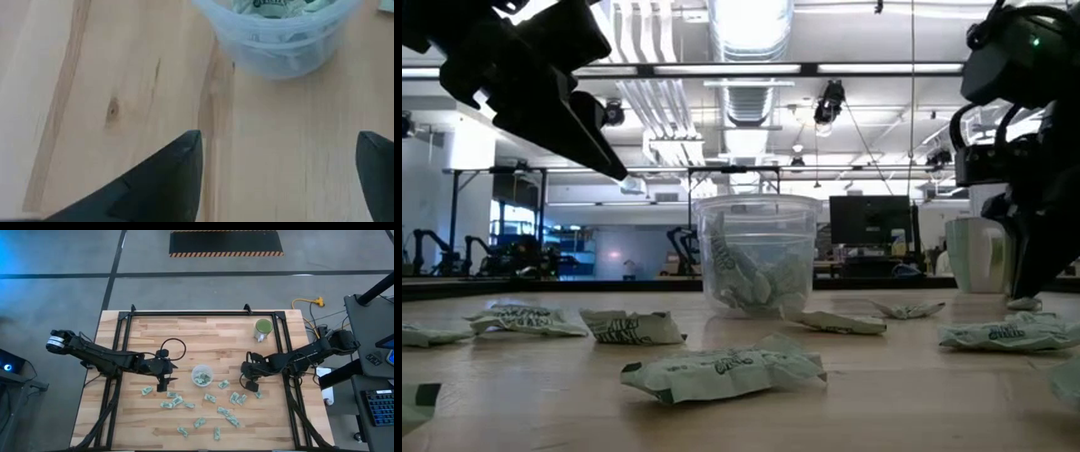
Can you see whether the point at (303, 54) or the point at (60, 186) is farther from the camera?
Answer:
The point at (60, 186), I'd say.
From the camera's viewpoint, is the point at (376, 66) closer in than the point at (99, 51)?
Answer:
Yes
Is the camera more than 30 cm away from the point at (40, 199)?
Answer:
No
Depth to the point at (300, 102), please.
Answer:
I'd say 23.1 cm.
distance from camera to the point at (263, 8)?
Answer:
Close to 24.4 cm.
